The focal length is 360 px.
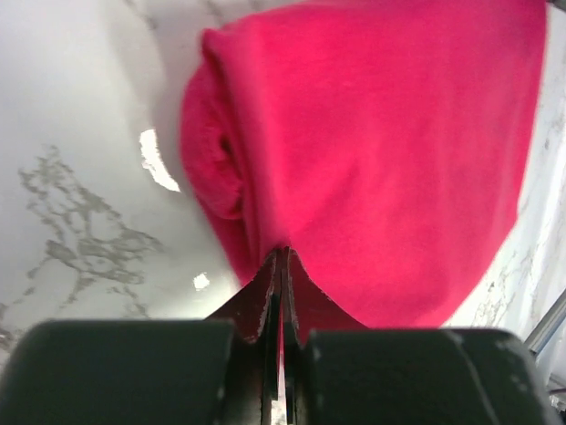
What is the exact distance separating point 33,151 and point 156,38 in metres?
0.047

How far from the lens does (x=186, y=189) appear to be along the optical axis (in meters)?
0.126

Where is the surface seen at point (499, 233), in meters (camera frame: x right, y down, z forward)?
(0.158, 0.016, 0.258)

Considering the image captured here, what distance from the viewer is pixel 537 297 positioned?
520mm

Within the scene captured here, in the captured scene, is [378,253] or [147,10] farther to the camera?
[378,253]

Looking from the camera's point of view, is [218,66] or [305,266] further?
[305,266]

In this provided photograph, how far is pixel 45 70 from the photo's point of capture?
92 millimetres

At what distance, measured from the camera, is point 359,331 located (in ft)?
0.110

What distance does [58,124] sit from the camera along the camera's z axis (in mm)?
97

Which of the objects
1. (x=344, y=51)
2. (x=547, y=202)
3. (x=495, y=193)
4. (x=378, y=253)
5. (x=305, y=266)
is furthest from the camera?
(x=547, y=202)

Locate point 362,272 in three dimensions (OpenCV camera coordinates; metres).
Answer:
(0.039, 0.029, 0.174)

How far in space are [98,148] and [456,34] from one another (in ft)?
0.534

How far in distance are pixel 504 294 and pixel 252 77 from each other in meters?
0.423

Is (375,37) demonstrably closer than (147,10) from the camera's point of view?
No

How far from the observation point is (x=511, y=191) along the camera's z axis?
0.254 metres

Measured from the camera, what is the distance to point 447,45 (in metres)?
0.165

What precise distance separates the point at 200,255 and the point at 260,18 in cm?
8.7

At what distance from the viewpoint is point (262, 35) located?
0.374 ft

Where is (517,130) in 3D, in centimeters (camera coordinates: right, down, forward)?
(15.3, -5.3, 23.0)

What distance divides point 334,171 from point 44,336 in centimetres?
12.3

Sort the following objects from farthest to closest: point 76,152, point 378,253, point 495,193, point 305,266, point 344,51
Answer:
point 495,193, point 378,253, point 305,266, point 344,51, point 76,152

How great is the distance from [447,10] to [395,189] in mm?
83

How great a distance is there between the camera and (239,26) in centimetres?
11.3
